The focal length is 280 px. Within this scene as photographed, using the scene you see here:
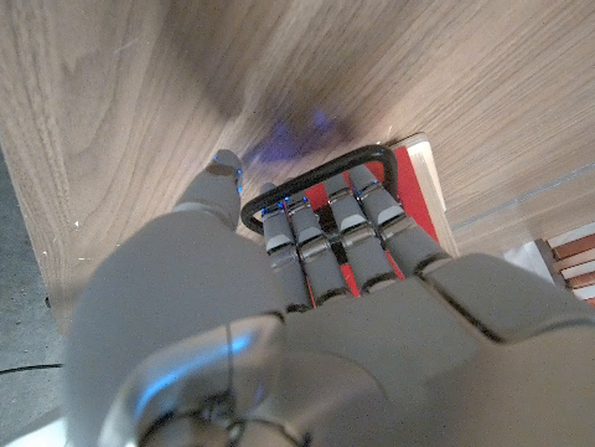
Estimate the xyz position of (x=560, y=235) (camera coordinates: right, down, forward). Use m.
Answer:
(0.494, 0.021, 0.516)

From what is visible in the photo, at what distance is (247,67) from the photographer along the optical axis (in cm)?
14.0

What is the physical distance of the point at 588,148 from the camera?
265 mm

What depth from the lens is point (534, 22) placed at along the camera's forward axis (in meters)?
0.144

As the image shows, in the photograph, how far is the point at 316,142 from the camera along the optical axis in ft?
0.641

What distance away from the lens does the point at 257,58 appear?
0.137m

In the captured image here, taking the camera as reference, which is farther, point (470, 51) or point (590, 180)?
point (590, 180)

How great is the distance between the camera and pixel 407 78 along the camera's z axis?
0.161 meters

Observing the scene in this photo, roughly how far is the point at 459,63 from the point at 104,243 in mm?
328

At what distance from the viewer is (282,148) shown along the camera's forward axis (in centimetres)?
19.5

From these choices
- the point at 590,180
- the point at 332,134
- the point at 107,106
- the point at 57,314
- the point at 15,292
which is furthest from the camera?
the point at 15,292

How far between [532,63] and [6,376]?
954 millimetres

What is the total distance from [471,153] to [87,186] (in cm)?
30.7

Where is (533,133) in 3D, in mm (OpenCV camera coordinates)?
(194, -68, 228)

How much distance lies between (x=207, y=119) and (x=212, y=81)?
2.6 cm

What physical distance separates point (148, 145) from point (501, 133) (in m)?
0.261

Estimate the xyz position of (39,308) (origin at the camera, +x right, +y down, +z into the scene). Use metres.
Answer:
(-0.619, 0.187, 0.655)

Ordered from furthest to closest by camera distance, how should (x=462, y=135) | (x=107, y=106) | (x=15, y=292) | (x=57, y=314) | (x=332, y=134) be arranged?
(x=15, y=292)
(x=57, y=314)
(x=462, y=135)
(x=332, y=134)
(x=107, y=106)

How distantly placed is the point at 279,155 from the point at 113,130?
4.02 inches

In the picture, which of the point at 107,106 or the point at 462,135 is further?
the point at 462,135

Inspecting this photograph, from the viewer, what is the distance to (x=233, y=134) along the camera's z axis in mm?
177

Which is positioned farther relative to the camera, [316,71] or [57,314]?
[57,314]

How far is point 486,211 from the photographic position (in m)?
0.368
